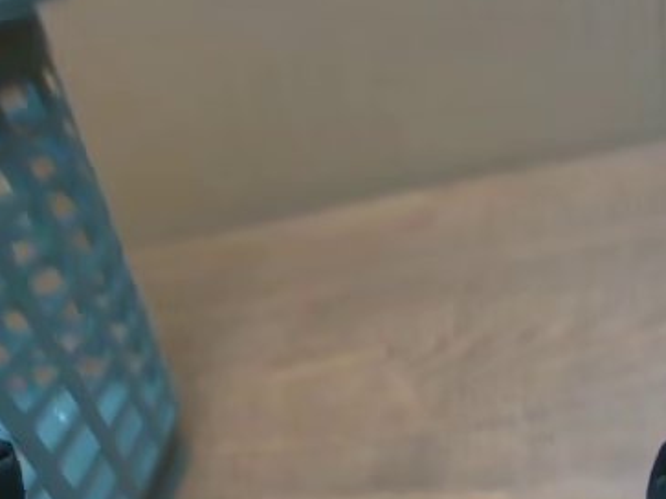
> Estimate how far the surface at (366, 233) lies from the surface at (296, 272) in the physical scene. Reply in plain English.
approx 7.9 centimeters
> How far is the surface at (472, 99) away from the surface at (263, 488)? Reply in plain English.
Roughly 41.6 centimeters in a straight line.
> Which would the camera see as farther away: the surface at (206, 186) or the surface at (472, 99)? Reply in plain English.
The farther one is the surface at (206, 186).
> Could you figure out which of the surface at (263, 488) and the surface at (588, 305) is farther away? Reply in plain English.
Looks like the surface at (588, 305).
